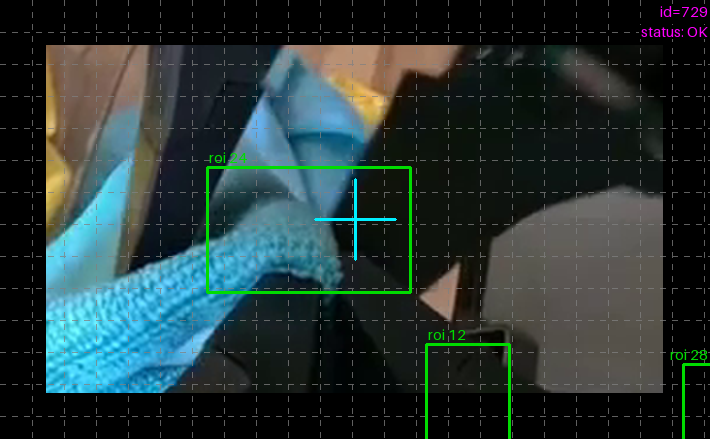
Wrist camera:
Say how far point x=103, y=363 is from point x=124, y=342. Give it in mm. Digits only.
5
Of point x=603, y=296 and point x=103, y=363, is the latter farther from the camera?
no
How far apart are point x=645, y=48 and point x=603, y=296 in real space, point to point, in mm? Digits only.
1831
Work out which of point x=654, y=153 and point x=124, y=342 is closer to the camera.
point x=124, y=342
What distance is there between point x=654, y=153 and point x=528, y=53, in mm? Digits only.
28
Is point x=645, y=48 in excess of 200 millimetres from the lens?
no
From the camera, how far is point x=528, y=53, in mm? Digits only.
142
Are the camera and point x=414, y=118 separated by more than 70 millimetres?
yes
